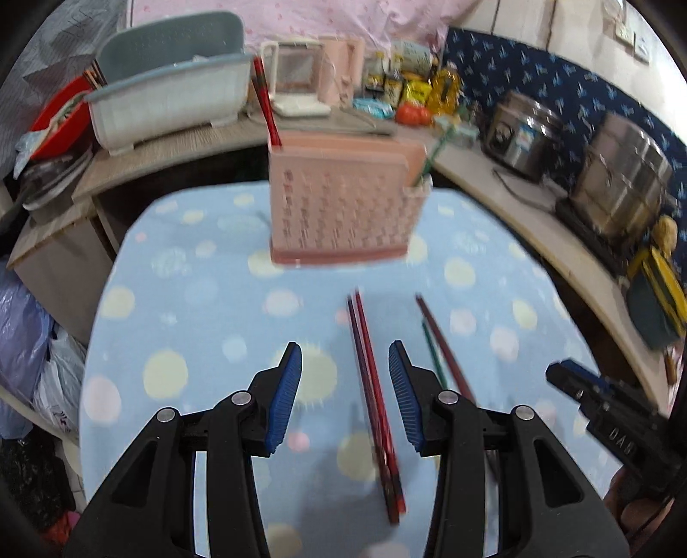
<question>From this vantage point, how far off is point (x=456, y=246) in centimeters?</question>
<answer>40.0</answer>
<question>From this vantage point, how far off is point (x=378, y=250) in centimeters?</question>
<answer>33.7</answer>
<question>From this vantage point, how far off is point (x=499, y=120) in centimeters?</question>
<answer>61.2</answer>
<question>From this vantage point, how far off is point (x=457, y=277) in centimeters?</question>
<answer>34.9</answer>
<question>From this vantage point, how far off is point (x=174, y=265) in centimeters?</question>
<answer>29.0</answer>
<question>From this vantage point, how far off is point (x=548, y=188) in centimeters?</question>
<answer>70.5</answer>
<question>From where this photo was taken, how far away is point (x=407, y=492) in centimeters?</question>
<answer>16.5</answer>
